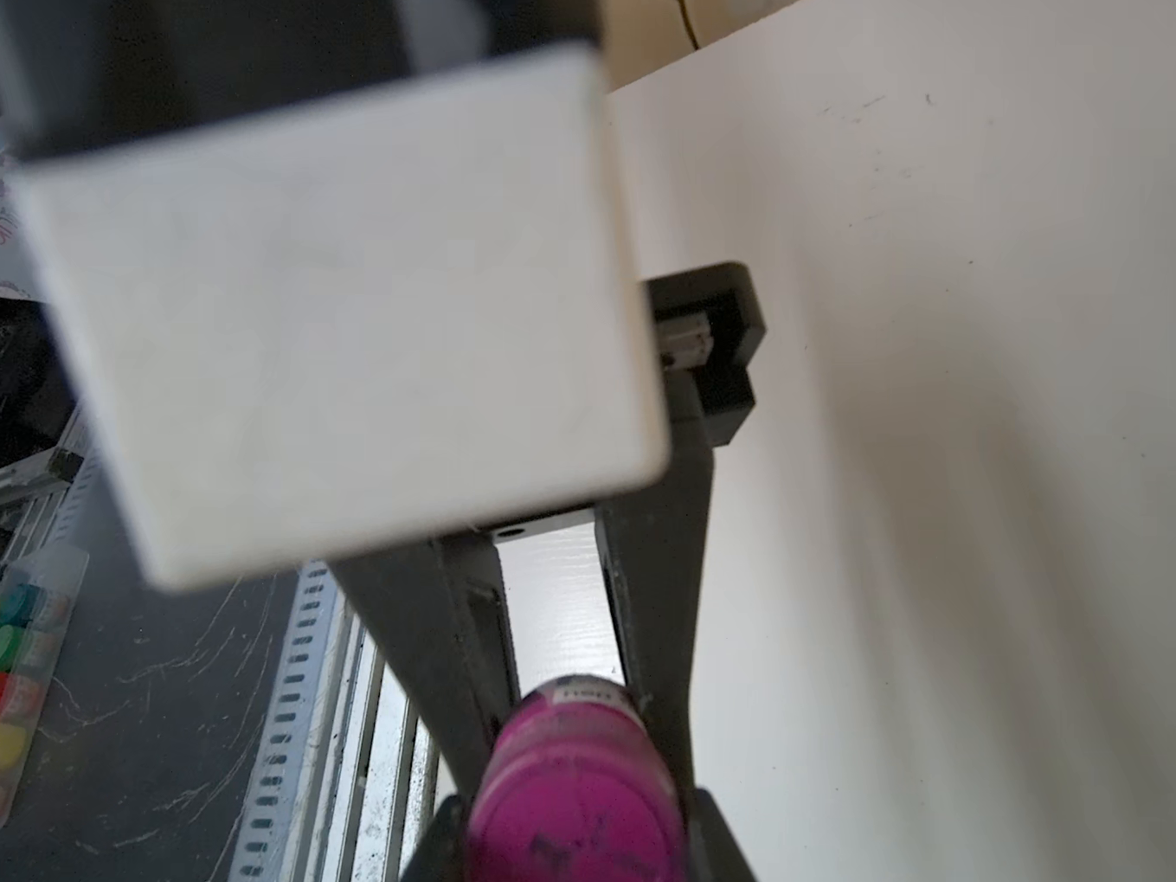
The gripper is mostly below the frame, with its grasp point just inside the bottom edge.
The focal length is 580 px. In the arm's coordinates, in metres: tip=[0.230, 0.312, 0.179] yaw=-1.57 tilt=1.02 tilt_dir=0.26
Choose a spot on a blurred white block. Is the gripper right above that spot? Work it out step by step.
Blurred white block: pixel (337, 304)
Where the gripper would land: (569, 833)
Offset right in the image: about 0.014 m, ignoring height (the point only appears left of the landing spot because of the viewpoint)
Offset up in the image: about 0.030 m
Image right, in the arm's axes = (cos(yaw), sin(yaw)) = (cos(-1.57), sin(-1.57)) = (0.001, -1.000)
Image up, in the arm's axes = (-sin(yaw), cos(yaw)) = (1.000, 0.001)
Move = offset right * image right + offset up * image up = 0.014 * (0.001, -1.000) + 0.030 * (1.000, 0.001) = (0.030, -0.014) m
Goal = tip + move = (0.230, 0.312) + (0.030, -0.014) = (0.260, 0.298) m
Distance to move = sqrt(0.030^2 + (-0.014)^2) = 0.033 m
Lined up (within 0.02 m)? 0.033 >= 0.02, so no
